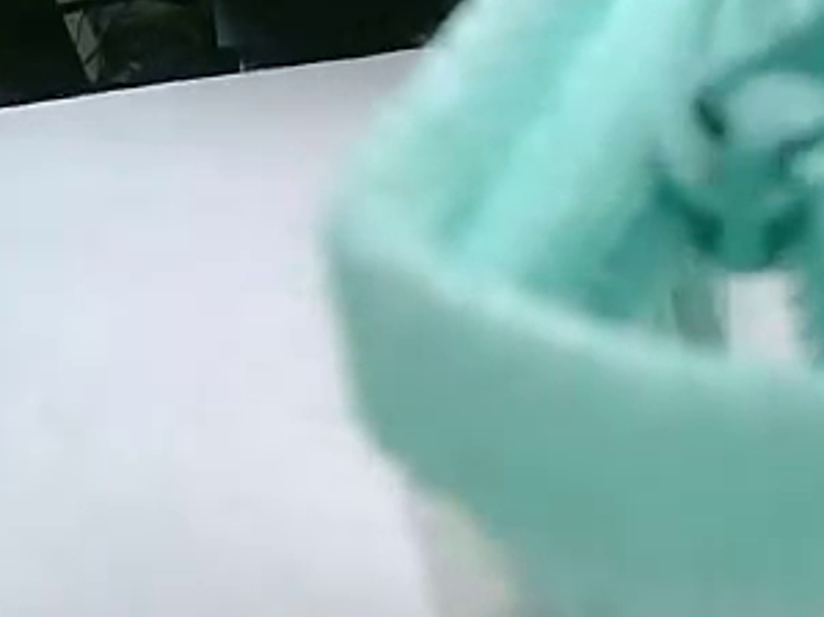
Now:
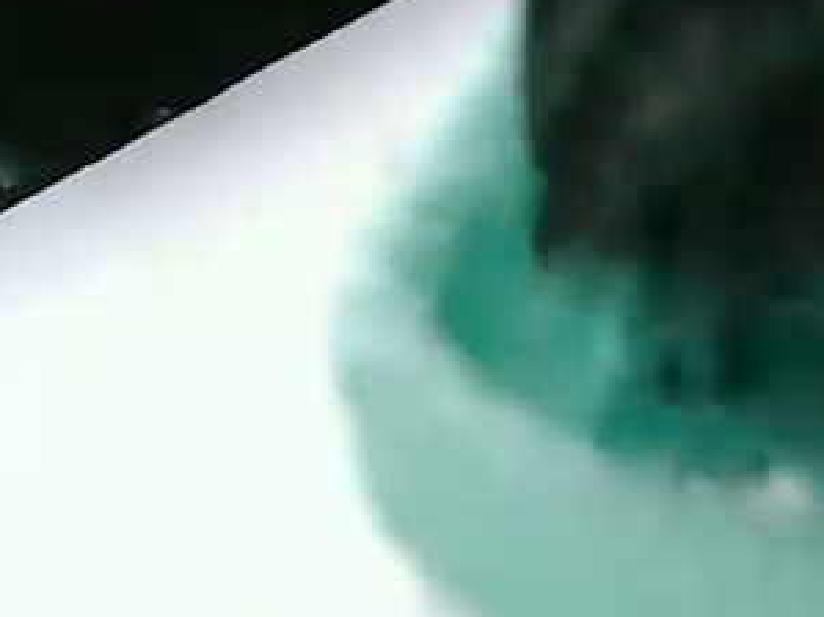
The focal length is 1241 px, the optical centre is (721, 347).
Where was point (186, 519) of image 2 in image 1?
[312, 365]
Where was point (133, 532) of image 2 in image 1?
[257, 358]
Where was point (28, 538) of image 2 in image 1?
[154, 323]
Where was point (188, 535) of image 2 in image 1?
[309, 382]
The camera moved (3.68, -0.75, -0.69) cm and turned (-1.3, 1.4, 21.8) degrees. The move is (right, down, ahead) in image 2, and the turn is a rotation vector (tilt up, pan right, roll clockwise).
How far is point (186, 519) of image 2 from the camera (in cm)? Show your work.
Match in image 1: (312, 365)
Lens distortion: small
With the camera's turn undone = (312, 365) rotated by (1.3, -1.4, -21.8) degrees = (310, 495)
Disparity in x = 310 - 186 = 124 px
Pixels from centre = 310 - 721 = -411 px
Depth = (focal length * move right - pixels from centre * move ahead) / disparity = (1241 * 3.68 - (-411) * (-0.69)) / 124 = (4566.88 - 283.59) / 124 = 4283.29 / 124 = 34.5 cm
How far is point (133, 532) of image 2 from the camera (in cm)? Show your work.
Match in image 1: (257, 358)
Lens distortion: small
With the camera's turn undone = (257, 358) rotated by (1.3, -1.4, -21.8) degrees = (256, 509)
Disparity in x = 256 - 133 = 123 px
Pixels from centre = 256 - 721 = -465 px
Depth = (focal length * move right - pixels from centre * move ahead) / disparity = (1241 * 3.68 - (-465) * (-0.69)) / 123 = (4566.88 - 320.85) / 123 = 4246.03 / 123 = 34.5 cm
